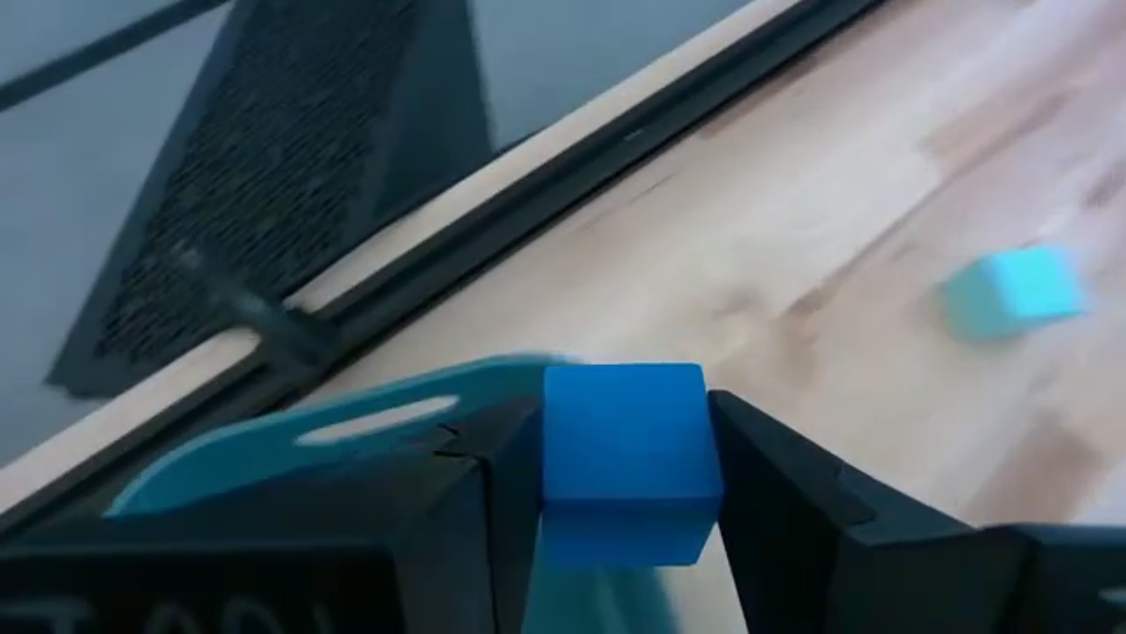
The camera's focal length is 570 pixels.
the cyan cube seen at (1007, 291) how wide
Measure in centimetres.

3.4 cm

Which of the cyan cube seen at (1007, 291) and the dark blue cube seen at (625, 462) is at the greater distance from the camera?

the cyan cube

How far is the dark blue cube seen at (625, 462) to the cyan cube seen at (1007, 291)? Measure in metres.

0.215 m

